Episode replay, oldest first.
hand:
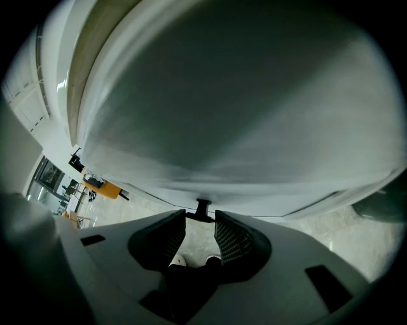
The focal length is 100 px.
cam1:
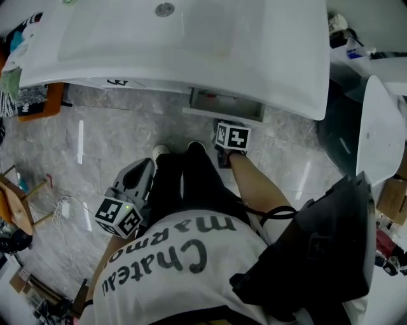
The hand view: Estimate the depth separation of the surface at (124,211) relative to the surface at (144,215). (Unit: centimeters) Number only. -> 13.4
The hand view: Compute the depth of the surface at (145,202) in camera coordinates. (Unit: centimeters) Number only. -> 84.1
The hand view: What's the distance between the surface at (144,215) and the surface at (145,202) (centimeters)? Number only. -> 12.1
